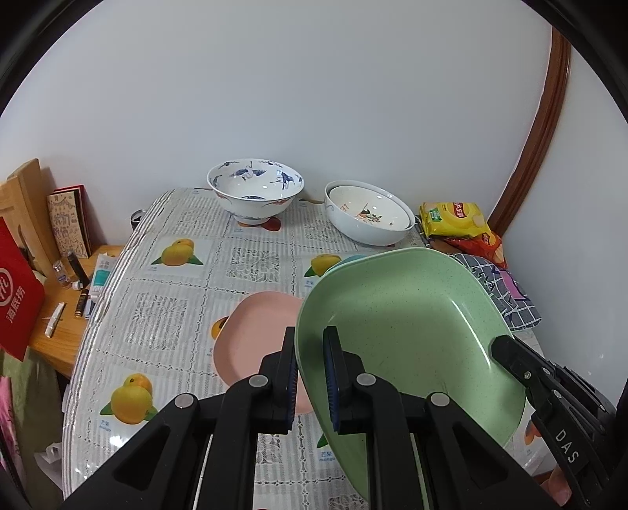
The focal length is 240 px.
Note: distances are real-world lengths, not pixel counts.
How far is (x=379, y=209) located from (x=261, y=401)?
524 mm

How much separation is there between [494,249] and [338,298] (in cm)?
58.2

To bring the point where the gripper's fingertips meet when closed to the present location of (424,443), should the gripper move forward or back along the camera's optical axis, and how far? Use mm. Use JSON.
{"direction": "back", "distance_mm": 73}

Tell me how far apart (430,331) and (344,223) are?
0.990 feet

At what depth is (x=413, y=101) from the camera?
40.2 centimetres

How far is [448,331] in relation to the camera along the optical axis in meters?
0.14

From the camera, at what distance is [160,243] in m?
0.35

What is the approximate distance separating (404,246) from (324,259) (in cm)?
21.1

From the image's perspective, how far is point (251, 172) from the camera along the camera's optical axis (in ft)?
1.54

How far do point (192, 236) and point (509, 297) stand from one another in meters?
0.67

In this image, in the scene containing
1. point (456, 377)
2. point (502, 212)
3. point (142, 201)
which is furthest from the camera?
point (502, 212)

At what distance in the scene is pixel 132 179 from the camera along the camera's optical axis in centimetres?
44.3

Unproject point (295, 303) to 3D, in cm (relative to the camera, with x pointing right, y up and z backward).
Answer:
(-1.8, -3.9, -30.4)

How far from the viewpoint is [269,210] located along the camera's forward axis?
15.22 inches

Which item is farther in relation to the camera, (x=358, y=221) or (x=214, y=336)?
(x=358, y=221)

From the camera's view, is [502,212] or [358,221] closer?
[358,221]

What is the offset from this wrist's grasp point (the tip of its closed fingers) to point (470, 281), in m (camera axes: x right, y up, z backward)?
(0.115, 0.029, -0.016)

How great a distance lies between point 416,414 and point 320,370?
0.195 feet

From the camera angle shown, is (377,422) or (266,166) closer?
(377,422)

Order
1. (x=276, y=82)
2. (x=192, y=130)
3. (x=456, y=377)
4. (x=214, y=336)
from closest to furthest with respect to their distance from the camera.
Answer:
(x=456, y=377), (x=214, y=336), (x=276, y=82), (x=192, y=130)

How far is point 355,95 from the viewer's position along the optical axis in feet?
1.30

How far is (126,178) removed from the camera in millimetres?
437

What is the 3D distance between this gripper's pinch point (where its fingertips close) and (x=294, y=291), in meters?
0.22

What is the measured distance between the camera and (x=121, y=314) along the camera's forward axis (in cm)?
24.9

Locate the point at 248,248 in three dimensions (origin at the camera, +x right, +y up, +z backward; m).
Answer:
(-0.102, 0.040, -0.388)

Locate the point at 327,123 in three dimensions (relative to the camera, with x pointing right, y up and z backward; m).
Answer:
(0.037, 0.317, -0.441)

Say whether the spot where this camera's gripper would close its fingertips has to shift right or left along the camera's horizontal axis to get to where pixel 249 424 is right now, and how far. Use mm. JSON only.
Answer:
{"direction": "left", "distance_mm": 17}
